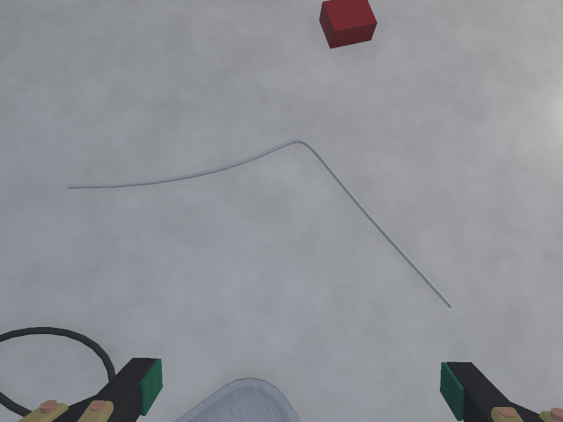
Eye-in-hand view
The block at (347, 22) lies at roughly 50.9 cm from the camera.
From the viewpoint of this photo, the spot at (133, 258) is 44.0 cm away.
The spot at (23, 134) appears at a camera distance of 47.8 cm.
